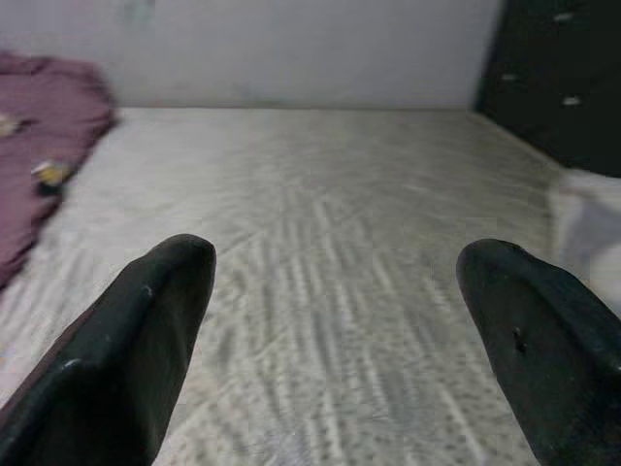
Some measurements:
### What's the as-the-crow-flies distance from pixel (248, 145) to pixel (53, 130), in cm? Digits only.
46

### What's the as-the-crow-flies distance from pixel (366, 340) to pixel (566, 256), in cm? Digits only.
36

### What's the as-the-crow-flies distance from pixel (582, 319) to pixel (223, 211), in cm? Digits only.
74

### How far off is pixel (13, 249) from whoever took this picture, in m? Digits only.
0.61

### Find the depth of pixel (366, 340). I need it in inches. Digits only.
21

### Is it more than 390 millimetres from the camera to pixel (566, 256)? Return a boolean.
True

